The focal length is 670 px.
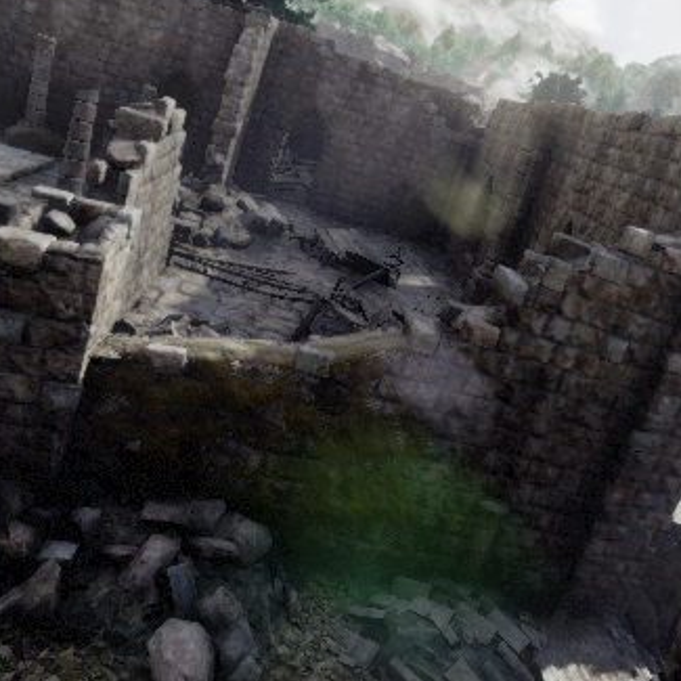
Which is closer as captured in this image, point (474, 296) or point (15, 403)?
point (15, 403)

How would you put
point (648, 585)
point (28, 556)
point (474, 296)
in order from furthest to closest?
point (474, 296) → point (648, 585) → point (28, 556)

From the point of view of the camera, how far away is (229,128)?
74.4 ft

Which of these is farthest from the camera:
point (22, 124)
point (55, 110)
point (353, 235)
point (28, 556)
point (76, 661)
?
point (55, 110)

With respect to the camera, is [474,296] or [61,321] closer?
[61,321]

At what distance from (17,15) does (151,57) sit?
4.75 m

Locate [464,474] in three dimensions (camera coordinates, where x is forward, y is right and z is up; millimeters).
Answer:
(11131, 2109, -2174)

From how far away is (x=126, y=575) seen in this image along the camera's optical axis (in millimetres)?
9524

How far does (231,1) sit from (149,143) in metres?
17.8

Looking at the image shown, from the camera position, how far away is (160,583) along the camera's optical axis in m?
9.66

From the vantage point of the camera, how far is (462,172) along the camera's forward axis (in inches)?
1106

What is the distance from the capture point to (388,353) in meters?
10.3

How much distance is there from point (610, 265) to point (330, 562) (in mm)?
6587

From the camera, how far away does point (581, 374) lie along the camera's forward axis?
34.3ft

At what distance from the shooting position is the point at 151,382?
10.3 metres

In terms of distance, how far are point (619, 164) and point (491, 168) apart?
33.8 ft

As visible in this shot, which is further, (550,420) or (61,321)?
(550,420)

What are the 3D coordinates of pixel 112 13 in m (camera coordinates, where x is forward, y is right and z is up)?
(26.31, -8.51, 12.59)

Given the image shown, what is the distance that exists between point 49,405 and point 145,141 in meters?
4.58

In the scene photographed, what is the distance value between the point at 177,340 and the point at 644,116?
10153mm

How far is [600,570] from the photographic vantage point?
11.5 m

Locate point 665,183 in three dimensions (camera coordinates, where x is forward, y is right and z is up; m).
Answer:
(11.65, 6.15, 2.98)

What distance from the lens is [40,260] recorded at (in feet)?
30.3
